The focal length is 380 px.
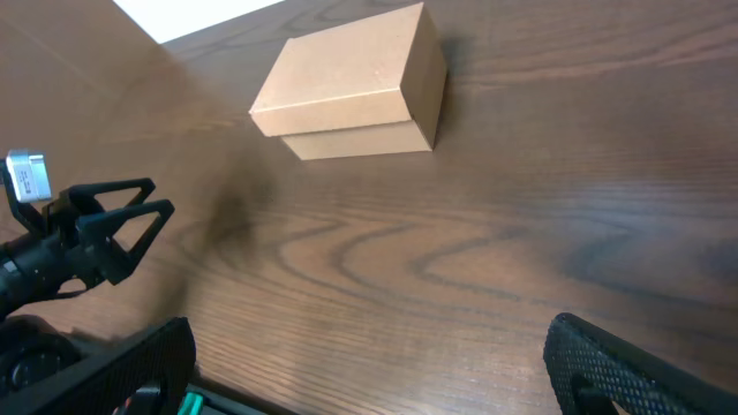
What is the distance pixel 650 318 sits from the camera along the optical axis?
26.9cm

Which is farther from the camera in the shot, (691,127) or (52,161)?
(52,161)

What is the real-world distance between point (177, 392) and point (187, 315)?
447 millimetres

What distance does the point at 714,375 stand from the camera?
0.793ft

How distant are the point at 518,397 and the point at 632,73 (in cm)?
32.5

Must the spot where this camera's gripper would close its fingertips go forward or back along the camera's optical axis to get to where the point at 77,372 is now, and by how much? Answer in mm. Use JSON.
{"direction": "back", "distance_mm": 31}

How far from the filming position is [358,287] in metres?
0.391

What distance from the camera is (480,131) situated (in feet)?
1.361

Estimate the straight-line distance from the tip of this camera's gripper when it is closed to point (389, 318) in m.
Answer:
0.276

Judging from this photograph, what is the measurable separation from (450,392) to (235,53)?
2.500 ft

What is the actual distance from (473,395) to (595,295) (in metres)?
0.125

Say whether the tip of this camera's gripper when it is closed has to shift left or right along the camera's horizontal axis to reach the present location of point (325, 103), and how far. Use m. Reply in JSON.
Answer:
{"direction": "left", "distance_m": 0.041}

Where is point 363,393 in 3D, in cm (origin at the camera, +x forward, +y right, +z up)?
(33.6, -0.1, -17.0)

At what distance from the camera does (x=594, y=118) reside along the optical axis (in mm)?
362

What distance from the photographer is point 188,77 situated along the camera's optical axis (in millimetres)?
843

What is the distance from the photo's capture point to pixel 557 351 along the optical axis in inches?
3.50

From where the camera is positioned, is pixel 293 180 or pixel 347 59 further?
pixel 293 180

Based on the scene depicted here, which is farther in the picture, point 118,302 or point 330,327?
point 118,302

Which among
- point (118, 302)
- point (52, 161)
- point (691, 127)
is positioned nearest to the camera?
point (691, 127)

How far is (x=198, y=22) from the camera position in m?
0.954

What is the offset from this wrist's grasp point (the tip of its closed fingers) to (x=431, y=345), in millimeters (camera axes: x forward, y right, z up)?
(235, 59, -89)

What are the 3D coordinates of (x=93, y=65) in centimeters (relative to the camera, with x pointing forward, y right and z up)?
(92.5, -67.8, 35.2)

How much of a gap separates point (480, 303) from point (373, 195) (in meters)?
0.175

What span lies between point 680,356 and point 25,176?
525 millimetres

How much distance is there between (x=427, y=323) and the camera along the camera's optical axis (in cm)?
34.1

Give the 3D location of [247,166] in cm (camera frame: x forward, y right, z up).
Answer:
(57.9, -18.3, 6.1)

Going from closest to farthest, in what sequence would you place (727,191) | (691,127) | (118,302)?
(727,191), (691,127), (118,302)
